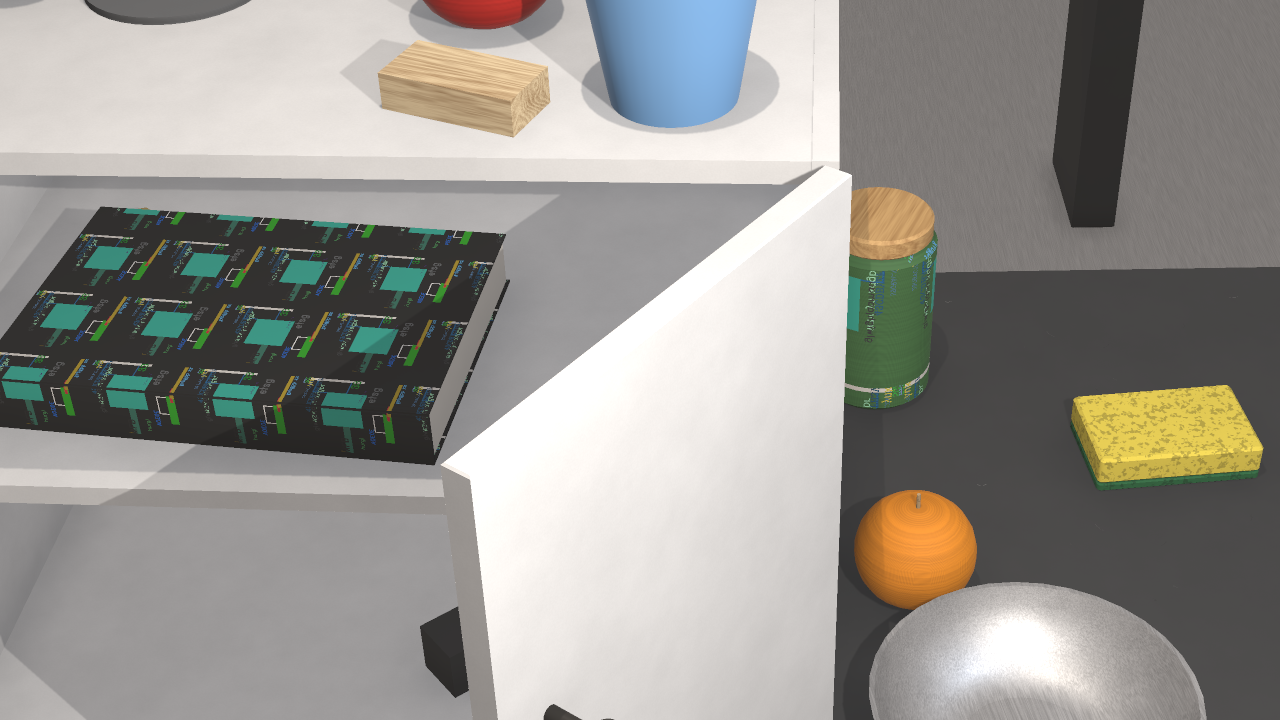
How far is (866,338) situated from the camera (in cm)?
129.2

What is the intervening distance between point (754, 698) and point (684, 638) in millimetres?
100

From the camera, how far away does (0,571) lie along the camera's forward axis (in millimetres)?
1151

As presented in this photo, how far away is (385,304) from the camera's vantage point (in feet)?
3.40

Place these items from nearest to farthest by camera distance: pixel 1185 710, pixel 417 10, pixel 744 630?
pixel 744 630 < pixel 417 10 < pixel 1185 710

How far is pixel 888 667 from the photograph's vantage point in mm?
1086

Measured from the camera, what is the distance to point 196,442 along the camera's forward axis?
99.5cm

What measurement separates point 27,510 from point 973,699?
1.938ft

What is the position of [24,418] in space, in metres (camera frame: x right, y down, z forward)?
(-0.325, 0.031, 1.006)

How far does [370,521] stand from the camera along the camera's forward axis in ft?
4.07

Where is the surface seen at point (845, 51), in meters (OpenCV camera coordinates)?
(0.369, -0.554, 3.425)

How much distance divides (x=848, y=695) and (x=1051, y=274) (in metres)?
0.47

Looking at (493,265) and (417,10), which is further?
(493,265)

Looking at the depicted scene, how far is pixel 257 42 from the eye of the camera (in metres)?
0.93

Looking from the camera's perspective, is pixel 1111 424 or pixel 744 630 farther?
pixel 1111 424

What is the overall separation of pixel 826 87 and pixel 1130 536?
479 mm

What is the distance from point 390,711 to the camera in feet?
3.63
